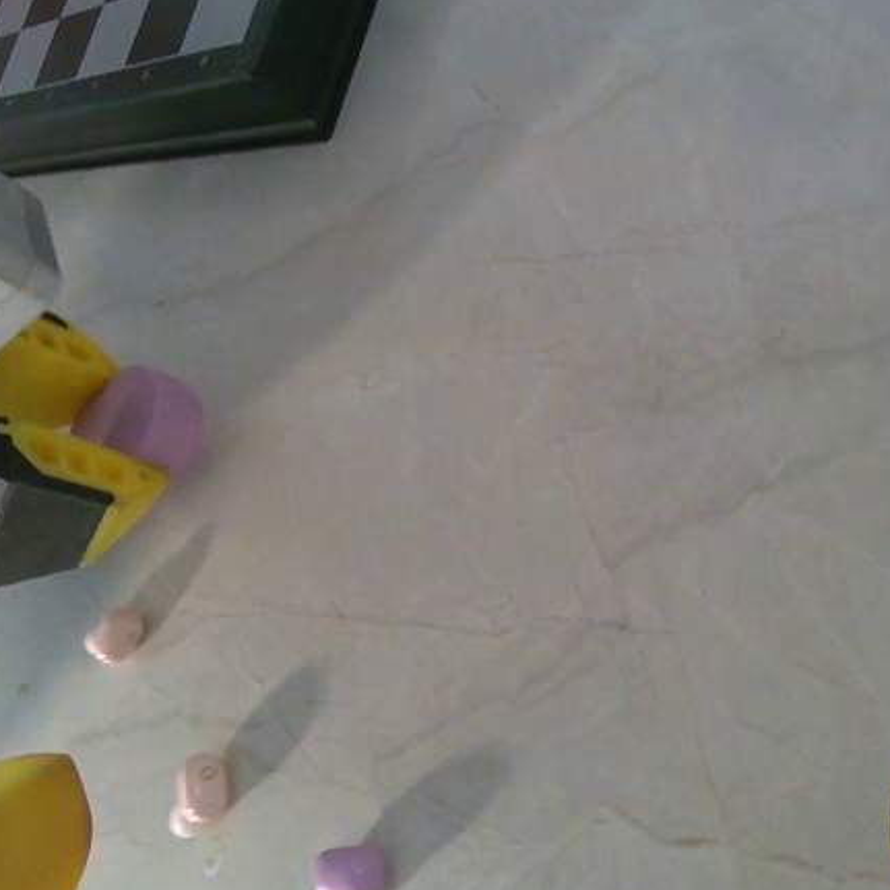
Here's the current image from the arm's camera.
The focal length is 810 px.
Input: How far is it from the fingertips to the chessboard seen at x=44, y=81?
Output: 0.441 meters
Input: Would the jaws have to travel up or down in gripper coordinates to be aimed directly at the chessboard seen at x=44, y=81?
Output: up
